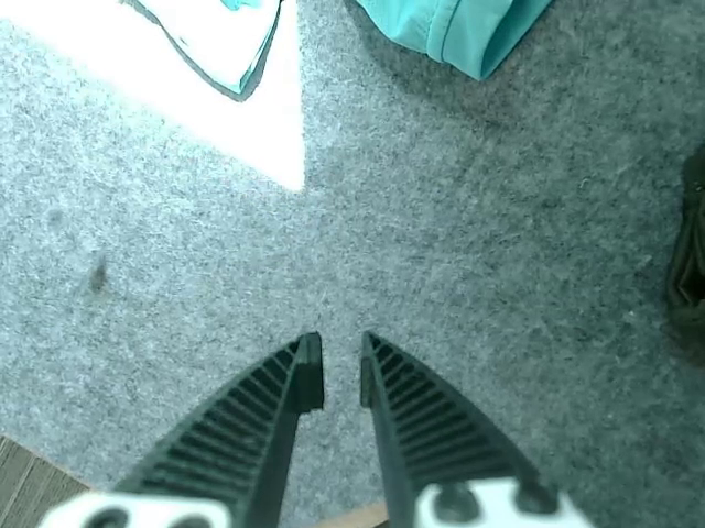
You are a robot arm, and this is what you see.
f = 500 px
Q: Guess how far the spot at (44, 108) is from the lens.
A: Depth: 10.0 inches.
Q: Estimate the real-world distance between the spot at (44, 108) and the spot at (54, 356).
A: I get 5.1 inches.
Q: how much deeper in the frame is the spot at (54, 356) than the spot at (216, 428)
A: Estimated 6.7 inches.
